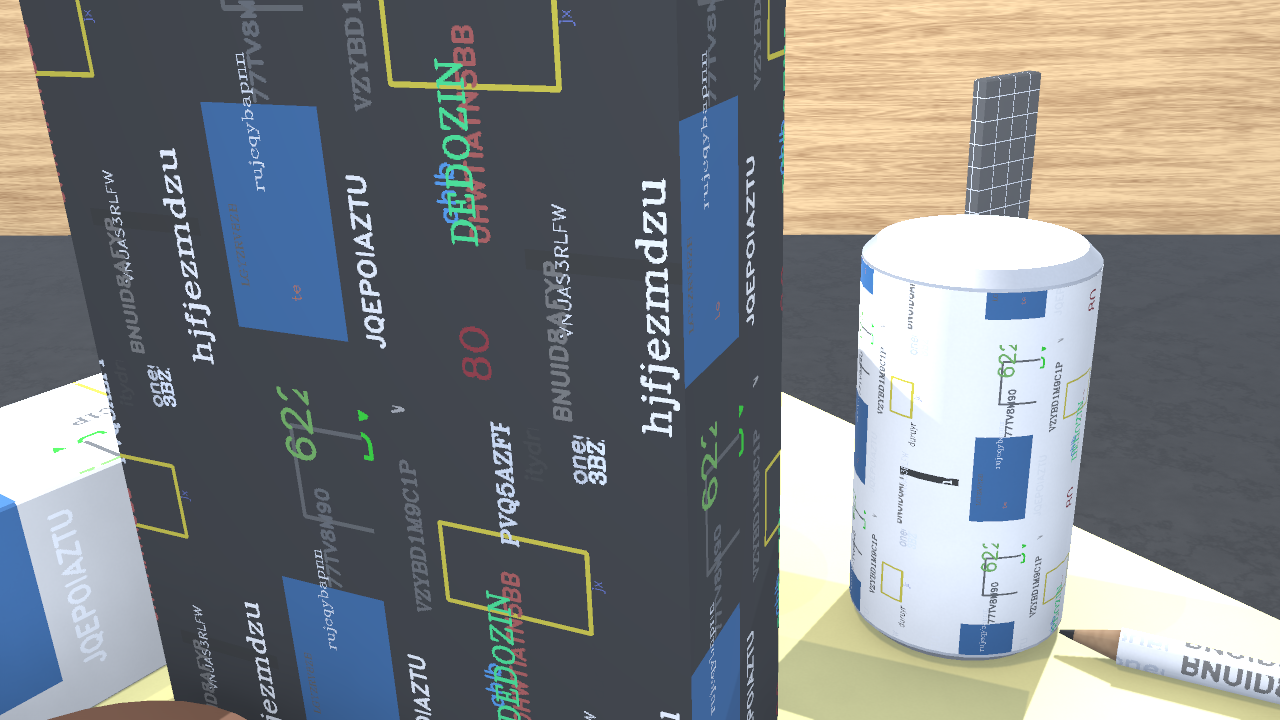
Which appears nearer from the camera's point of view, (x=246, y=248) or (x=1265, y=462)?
(x=246, y=248)

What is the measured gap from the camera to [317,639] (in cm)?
28.4

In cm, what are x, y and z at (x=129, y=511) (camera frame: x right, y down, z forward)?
(-14.9, 4.4, 33.3)

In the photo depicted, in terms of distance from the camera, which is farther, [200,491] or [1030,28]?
[1030,28]

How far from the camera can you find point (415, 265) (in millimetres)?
231

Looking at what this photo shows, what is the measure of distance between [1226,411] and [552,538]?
7.719 feet

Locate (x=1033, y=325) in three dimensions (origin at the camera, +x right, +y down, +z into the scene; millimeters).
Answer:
(103, -9, 300)

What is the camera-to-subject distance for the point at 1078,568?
15.26 inches

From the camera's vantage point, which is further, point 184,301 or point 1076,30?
point 1076,30

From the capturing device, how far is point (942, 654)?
33.9 cm

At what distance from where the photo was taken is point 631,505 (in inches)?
9.02

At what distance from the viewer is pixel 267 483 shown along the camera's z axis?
27.1 centimetres

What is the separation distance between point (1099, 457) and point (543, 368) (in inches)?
81.77

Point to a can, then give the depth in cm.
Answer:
(970, 429), 31.1 cm

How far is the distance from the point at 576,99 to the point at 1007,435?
0.169 m

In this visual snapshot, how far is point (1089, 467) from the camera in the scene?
6.795 ft

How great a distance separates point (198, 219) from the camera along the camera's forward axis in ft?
0.823

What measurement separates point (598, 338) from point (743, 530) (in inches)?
2.64
